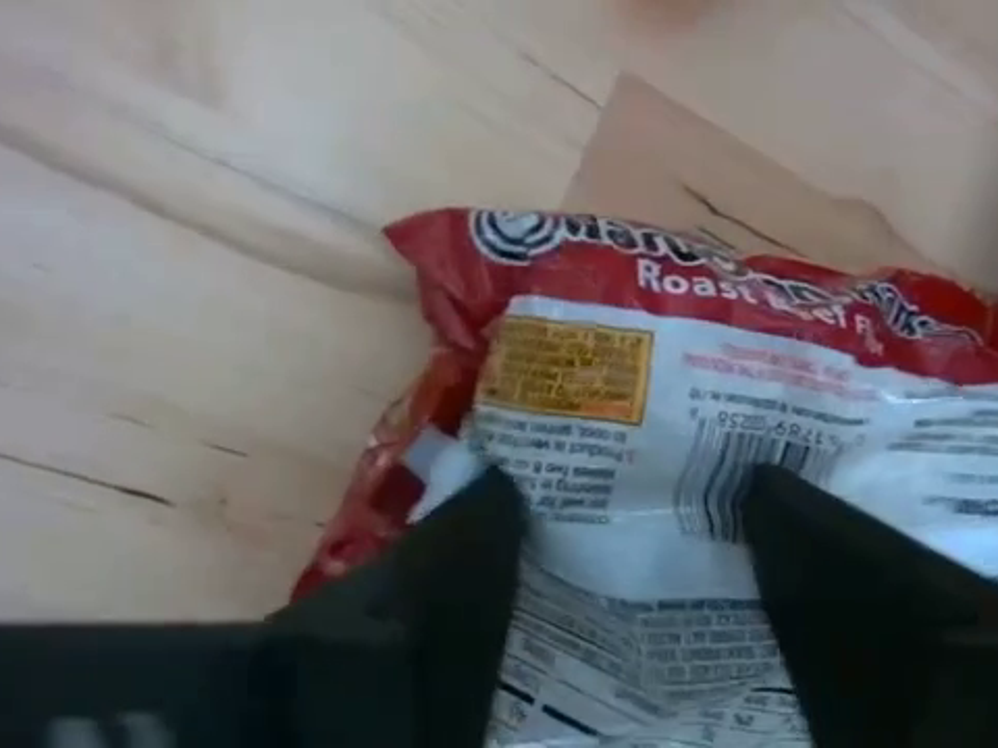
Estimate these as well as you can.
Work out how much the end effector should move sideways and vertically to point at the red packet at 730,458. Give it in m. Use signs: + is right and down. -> [0.012, -0.011]
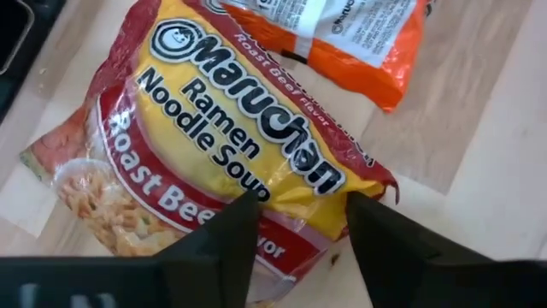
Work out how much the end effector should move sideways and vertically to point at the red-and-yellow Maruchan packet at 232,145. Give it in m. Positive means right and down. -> [-0.025, -0.027]
